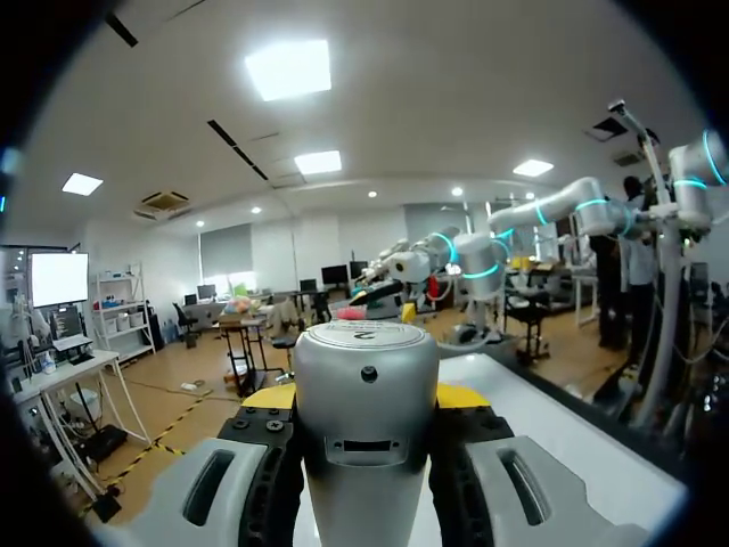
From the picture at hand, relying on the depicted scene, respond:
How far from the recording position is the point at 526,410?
1.206 feet

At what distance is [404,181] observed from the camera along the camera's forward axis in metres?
3.983

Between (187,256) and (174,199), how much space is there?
200.0 centimetres

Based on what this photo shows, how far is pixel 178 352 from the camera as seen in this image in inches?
122.69

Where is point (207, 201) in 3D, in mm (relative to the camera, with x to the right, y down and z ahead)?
(-2857, -1419, 3378)

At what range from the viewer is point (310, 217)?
4708 mm

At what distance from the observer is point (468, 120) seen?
2.144 meters

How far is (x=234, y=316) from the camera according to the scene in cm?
191.2

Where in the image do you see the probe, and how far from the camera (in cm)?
(367,422), 6.7 cm

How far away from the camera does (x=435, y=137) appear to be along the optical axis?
2591 millimetres

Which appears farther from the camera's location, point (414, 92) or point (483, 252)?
point (414, 92)

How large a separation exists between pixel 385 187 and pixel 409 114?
2119 mm

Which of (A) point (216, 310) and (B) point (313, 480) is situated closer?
(B) point (313, 480)

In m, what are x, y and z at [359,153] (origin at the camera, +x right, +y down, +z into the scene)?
(-0.148, -1.748, 2.956)

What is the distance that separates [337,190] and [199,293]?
3.742m

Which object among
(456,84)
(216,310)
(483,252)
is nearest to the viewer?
(483,252)

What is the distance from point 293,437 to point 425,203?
206.84 inches

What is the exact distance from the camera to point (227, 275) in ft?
14.963
